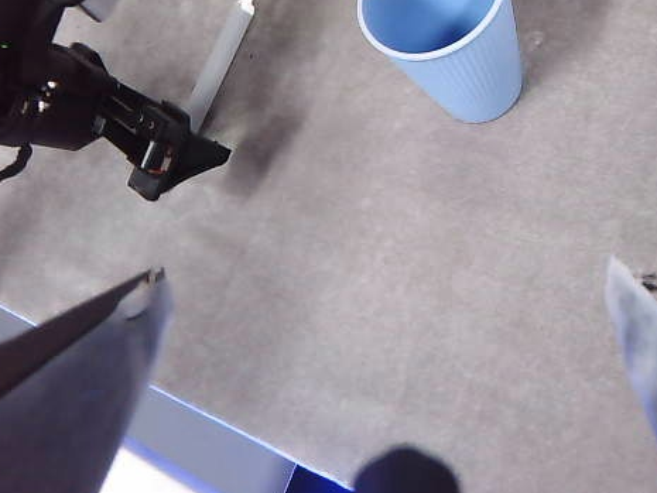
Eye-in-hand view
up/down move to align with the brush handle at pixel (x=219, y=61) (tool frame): Down: 3.6cm.
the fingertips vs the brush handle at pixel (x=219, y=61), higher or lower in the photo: Lower.
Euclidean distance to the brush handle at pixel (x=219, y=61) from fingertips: 40.8cm.
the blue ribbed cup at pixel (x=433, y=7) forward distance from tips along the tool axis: 28.9cm.
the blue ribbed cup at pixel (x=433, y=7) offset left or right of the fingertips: Right: 2.4cm.
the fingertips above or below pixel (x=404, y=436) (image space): Above.
